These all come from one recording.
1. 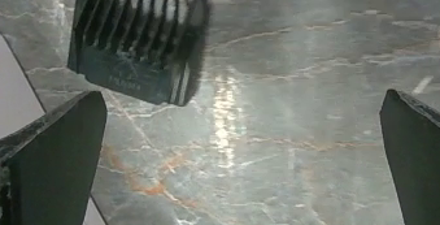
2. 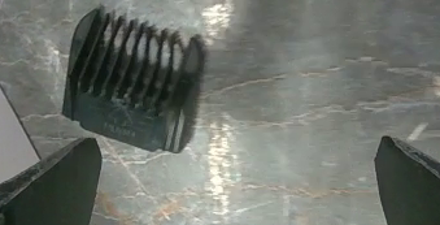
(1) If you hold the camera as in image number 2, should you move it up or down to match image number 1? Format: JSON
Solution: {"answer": "down"}
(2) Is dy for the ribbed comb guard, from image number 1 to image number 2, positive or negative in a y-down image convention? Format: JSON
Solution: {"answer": "positive"}
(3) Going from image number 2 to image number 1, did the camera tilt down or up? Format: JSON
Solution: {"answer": "down"}
